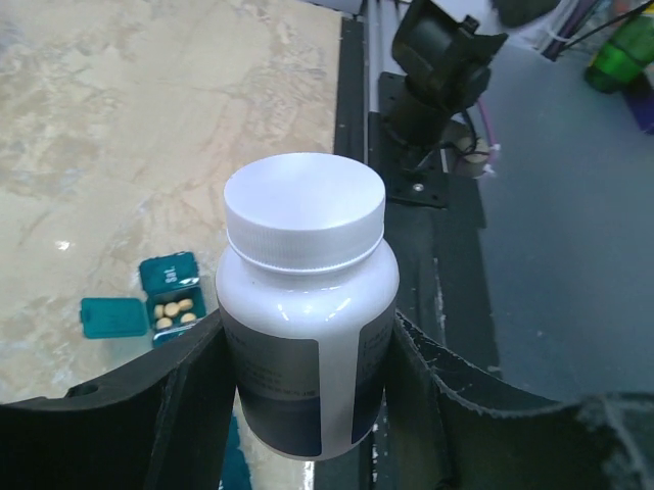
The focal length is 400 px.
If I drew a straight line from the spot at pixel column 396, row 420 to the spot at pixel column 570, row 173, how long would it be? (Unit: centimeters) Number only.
48.7

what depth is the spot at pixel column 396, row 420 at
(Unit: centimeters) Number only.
10.9

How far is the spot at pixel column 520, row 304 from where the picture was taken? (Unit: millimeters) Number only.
368

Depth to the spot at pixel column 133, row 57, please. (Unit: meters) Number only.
0.422

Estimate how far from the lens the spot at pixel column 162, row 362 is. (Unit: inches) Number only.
3.5

